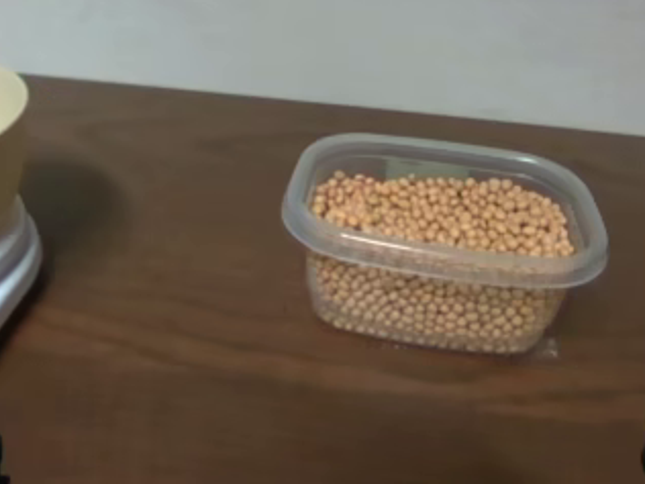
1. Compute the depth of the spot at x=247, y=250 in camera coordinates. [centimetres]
41.7cm
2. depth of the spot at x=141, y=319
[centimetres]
36.1cm
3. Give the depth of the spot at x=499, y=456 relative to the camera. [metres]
0.301m
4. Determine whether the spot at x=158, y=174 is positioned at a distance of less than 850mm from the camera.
Yep
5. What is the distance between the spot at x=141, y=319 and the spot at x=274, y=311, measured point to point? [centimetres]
7.2cm
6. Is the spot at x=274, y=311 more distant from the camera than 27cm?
Yep
